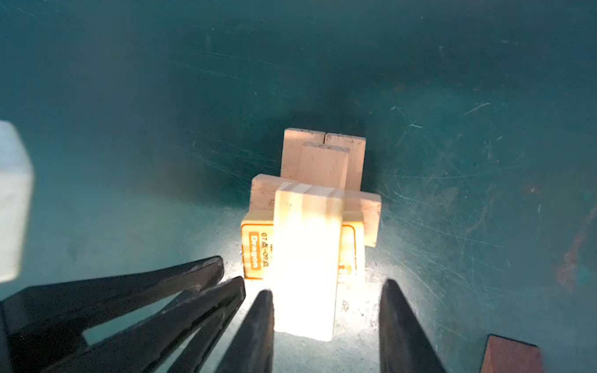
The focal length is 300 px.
depth excess of the surface at 550,359 over the pale bar at 306,257:
6.7 cm
camera depth of the surface at 587,92:
15.3 cm
the surface at 371,16 range from camera:
16.5 cm
